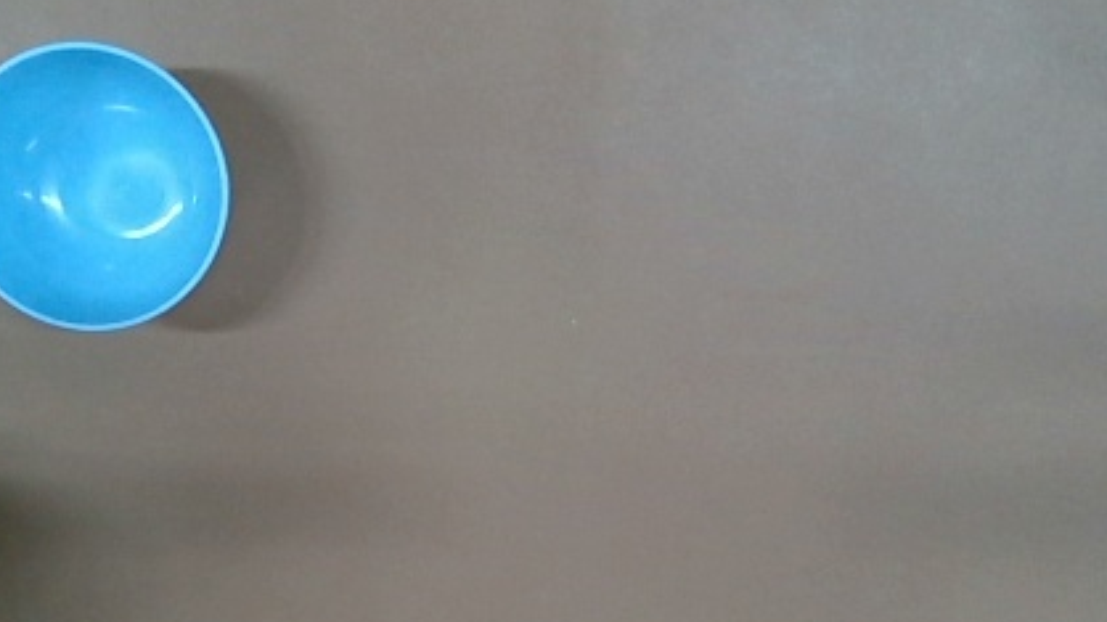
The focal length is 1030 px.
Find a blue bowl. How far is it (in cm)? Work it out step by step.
Location: (83, 157)
Edges: (87, 43), (87, 329)
Size in pixels = 329 - 43 = 286 px
Real size ≈ 13.4 cm
Depth = focal length × real size / size in pixels = 1030 × 13.4 / 286 = 48.3 cm
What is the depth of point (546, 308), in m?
0.540
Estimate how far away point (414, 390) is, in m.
0.549
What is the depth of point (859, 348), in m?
0.542
